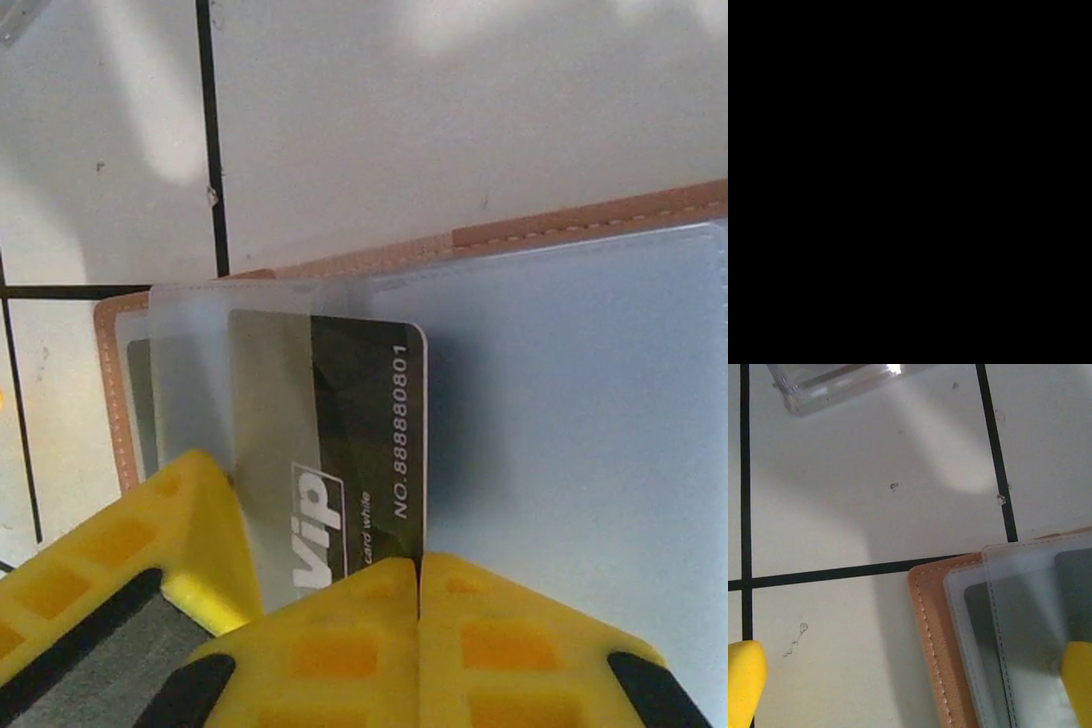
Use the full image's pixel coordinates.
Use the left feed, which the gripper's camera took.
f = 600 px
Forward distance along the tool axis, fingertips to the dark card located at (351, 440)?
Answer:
1.4 cm in the pointing direction.
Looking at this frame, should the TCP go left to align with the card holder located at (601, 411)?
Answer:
no
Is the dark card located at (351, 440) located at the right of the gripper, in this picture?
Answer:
no
